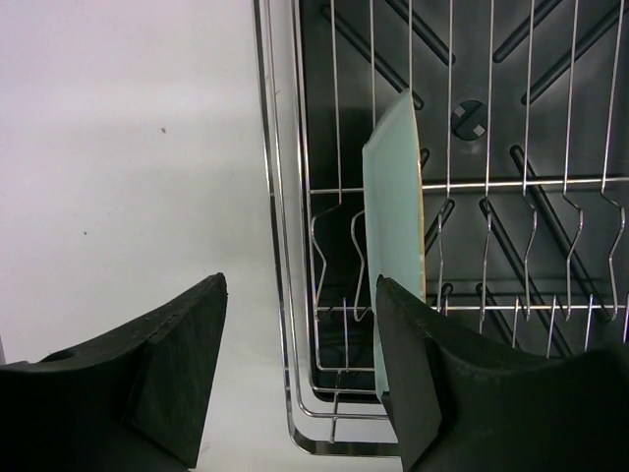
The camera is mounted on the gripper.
What is the Euclidean distance from the gripper fingertips to the dish rack @ x=516, y=83? Measure in centimeters.
Answer: ~29.4 centimeters.
